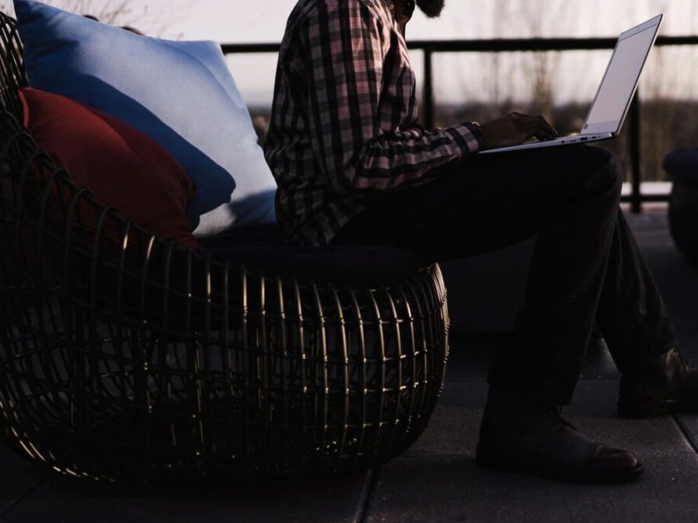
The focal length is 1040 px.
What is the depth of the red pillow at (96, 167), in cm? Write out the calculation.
Edge pixels: (18, 94), (189, 209)
Real span ≈ 35.2 cm
Apparent span = √((189 − 18)² + (209 − 94)²) = 206 px
Distance from the camera = focal length × real span ÷ apparent span = 1040 × 35.2 ÷ 206 = 177.7 cm
